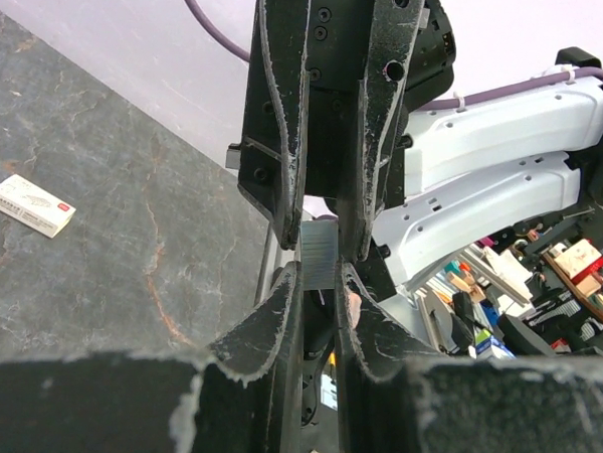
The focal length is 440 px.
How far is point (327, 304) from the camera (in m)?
0.43
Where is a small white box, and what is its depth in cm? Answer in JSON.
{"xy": [18, 196], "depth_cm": 34.7}
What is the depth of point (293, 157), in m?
0.15
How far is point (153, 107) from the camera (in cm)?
64.2
